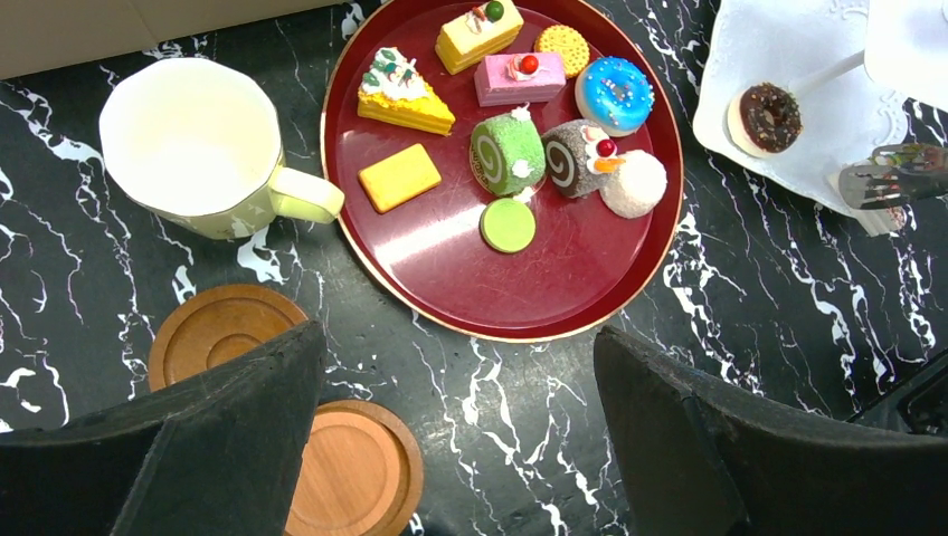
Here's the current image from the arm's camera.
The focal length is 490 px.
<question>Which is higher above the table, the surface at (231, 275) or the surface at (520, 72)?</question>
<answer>It's the surface at (520, 72).</answer>
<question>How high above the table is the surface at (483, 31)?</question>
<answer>It's 39 millimetres up.</answer>
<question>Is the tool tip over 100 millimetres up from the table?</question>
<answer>yes</answer>
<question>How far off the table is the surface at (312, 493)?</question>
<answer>It's 18 millimetres up.</answer>
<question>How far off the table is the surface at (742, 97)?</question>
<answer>It's 25 millimetres up.</answer>
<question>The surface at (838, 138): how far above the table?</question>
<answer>It's 15 millimetres up.</answer>
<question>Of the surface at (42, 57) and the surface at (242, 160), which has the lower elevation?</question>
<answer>It's the surface at (42, 57).</answer>
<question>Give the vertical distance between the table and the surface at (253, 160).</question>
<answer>It's 112 millimetres up.</answer>
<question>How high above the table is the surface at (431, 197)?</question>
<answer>Its height is 0 millimetres.</answer>
